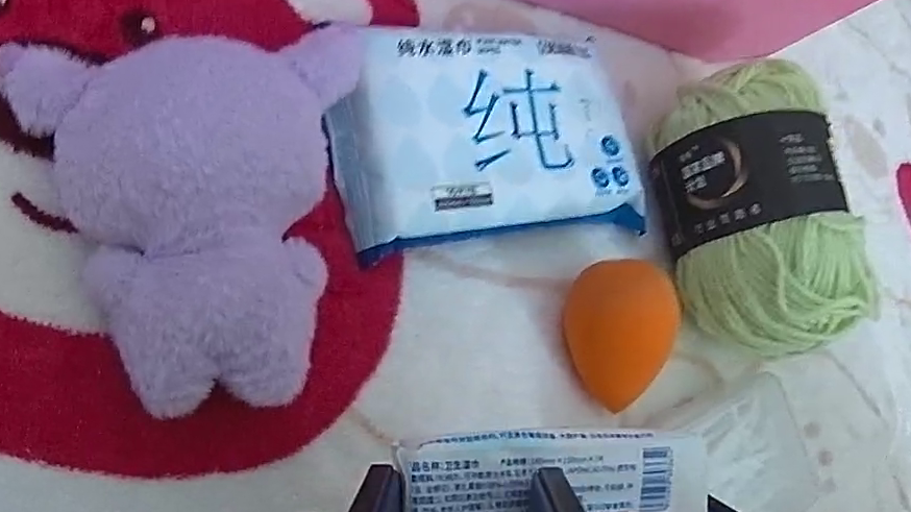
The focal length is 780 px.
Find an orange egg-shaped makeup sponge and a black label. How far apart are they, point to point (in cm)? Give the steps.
Orange egg-shaped makeup sponge: pixel (623, 306), depth ≈ 25.6 cm
Black label: pixel (740, 173), depth ≈ 27.4 cm
Offset in the image plane ≈ 7.0 cm
Depth offset = 27.4 - 25.6 = 1.8 cm
Distance = √(offset in the image plane² + depth offset²) = √(7.0² + 1.8²) = 7.2 cm
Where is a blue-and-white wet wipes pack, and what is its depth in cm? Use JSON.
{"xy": [462, 136], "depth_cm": 25.8}
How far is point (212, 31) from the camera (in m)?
0.232
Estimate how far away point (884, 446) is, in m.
0.361
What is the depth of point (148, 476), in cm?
19.1
